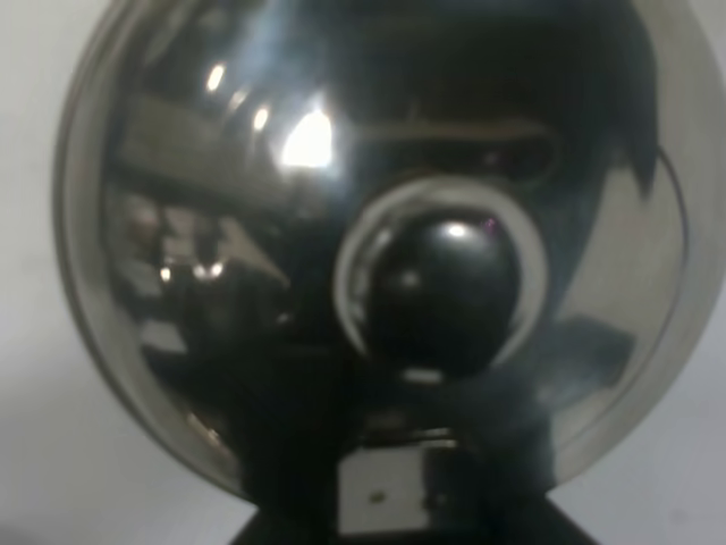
How much greater is the camera distance to the point at <192, 495> than to the point at <51, 65> in millimetres? 108 mm.
How much greater is the camera distance to the point at <9, 404> than to the point at <27, 87> in millimetres? 36 mm.
How much greater is the camera distance to the point at <176, 485> than to the point at <10, 130> in millimetres? 100 mm.
